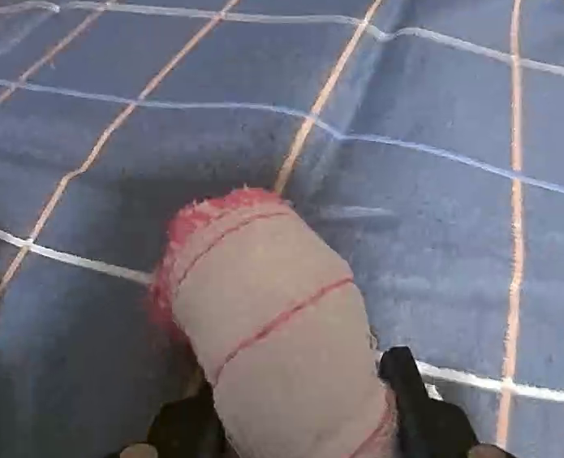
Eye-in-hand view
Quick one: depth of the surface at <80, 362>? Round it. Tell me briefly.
Around 14 centimetres.

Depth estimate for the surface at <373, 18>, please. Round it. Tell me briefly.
About 27 centimetres.

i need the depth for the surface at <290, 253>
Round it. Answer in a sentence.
Its depth is about 10 centimetres.

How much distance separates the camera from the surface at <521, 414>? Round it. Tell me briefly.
Roughly 13 centimetres.

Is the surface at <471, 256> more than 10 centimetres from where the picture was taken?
yes

